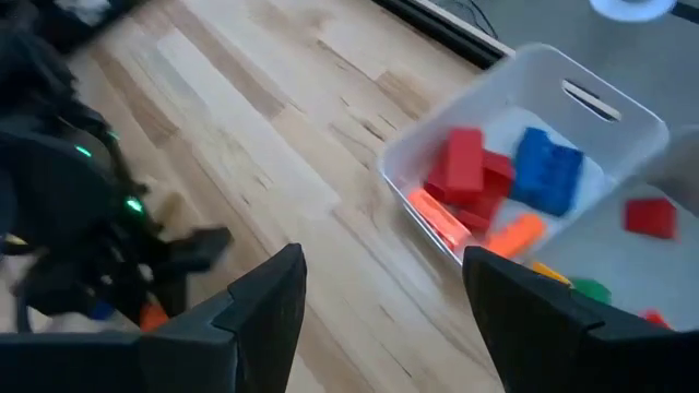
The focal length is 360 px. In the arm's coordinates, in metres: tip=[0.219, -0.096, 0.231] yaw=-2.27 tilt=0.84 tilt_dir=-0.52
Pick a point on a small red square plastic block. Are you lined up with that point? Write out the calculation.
Small red square plastic block: at (651, 213)
Going straight down, the gripper lands at: (415, 334)
Gap right in the picture ~ 0.213 m
Gap up in the picture ~ 0.095 m
Picture right, in the arm's axes = (cos(yaw), sin(yaw)) = (cos(-2.27), sin(-2.27)) = (-0.644, -0.765)
Picture up, in the arm's axes = (-sin(yaw), cos(yaw)) = (0.765, -0.644)
Move = gap right * picture right + gap up * picture up = 0.213 * (-0.644, -0.765) + 0.095 * (0.765, -0.644) = (-0.064, -0.224) m
Target = tip + move = (0.219, -0.096) + (-0.064, -0.224) = (0.155, -0.320) m
Distance to move = sqrt((-0.064)**2 + (-0.224)**2) = 0.233 m
Lined up (within 0.02 m)? 0.233 >= 0.02, so no
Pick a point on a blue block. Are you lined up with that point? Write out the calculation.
Blue block: at (547, 162)
Going straight down, the gripper lands at: (415, 334)
Gap right in the picture ~ 0.133 m
Gap up in the picture ~ 0.145 m
Picture right, in the arm's axes = (cos(yaw), sin(yaw)) = (cos(-2.27), sin(-2.27)) = (-0.644, -0.765)
Picture up, in the arm's axes = (-sin(yaw), cos(yaw)) = (0.765, -0.644)
Move = gap right * picture right + gap up * picture up = 0.133 * (-0.644, -0.765) + 0.145 * (0.765, -0.644) = (0.025, -0.195) m
Target = tip + move = (0.219, -0.096) + (0.025, -0.195) = (0.244, -0.291) m
Distance to move = sqrt(0.025**2 + (-0.195)**2) = 0.197 m
Lined up (within 0.02 m)? 0.197 >= 0.02, so no
